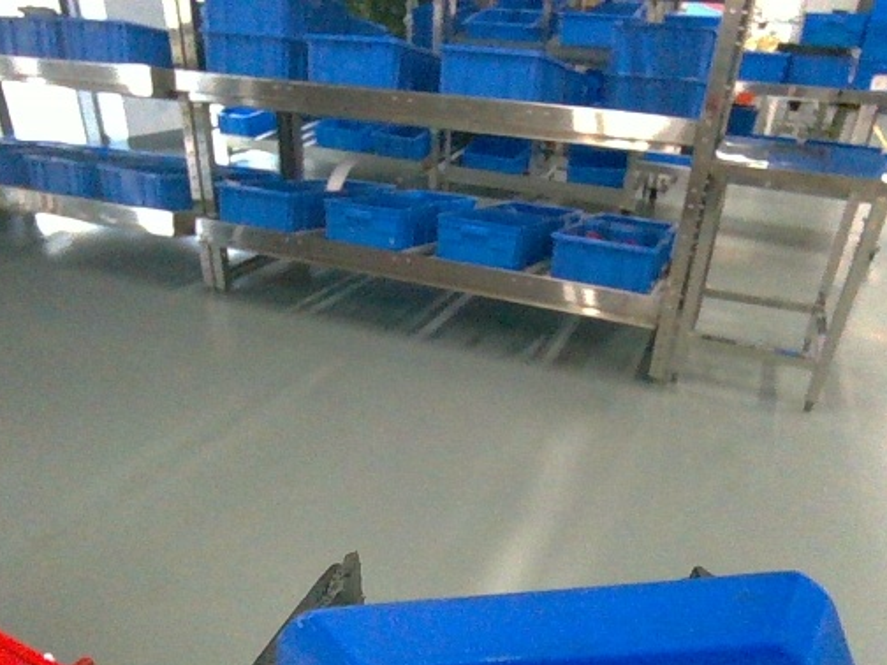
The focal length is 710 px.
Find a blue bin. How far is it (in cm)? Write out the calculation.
Position in the image: (623, 255)
Opposite edges: (556, 240), (668, 260)
Size in pixels = sqrt((668 - 556)**2 + (260 - 240)**2) = 114 px
Actual size ~ 40.3 cm
Distance = focal length * actual size / size in pixels = 710 * 40.3 / 114 = 251.0 cm
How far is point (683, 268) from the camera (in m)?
2.393
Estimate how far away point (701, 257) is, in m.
2.381
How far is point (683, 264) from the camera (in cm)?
239.1
